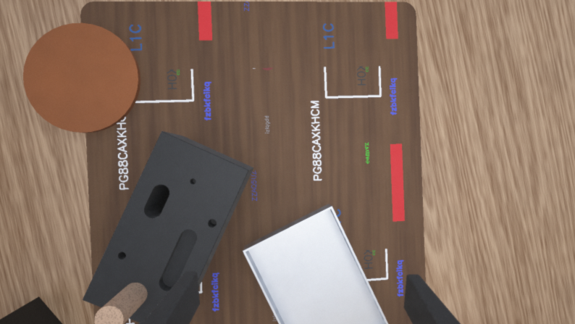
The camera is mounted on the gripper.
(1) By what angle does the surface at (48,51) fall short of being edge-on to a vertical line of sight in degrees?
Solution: 90
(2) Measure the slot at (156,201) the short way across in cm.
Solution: 1.3
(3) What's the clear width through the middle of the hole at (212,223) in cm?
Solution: 0.6
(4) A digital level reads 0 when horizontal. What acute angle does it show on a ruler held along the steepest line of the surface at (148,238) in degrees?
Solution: 0
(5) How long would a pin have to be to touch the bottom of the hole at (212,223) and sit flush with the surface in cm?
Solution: 0.9
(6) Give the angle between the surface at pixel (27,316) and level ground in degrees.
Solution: 90
